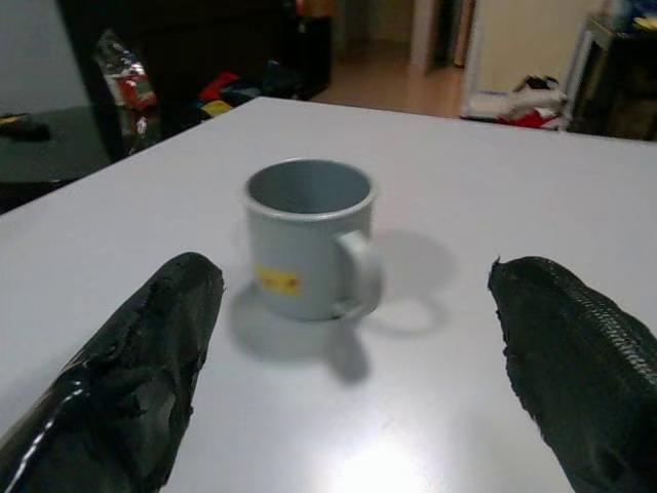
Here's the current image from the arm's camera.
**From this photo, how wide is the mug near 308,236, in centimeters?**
7.0 cm

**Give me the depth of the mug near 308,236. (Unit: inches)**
8.8 in

